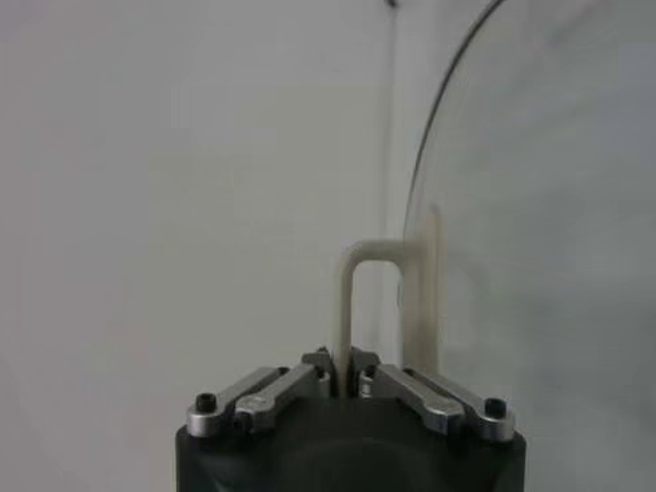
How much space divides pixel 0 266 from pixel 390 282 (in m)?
0.484

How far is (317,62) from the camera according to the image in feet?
1.903

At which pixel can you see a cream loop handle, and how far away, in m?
(370,293), 0.561 m

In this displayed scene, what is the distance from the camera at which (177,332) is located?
1.793ft

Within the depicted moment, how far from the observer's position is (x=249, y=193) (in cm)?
56.3

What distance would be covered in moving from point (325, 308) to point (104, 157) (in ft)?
1.106

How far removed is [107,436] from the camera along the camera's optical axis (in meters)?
0.533

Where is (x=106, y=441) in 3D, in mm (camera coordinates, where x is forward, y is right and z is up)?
(533, -275, -242)

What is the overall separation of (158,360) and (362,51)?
476mm

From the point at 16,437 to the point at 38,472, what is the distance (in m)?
0.050

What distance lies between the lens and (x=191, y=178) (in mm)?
557

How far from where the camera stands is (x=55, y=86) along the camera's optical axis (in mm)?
549

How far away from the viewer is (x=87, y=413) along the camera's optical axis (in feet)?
1.745

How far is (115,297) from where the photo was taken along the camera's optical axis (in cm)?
54.1

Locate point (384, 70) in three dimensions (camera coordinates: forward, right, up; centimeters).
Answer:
(58.5, 7.4, 23.1)
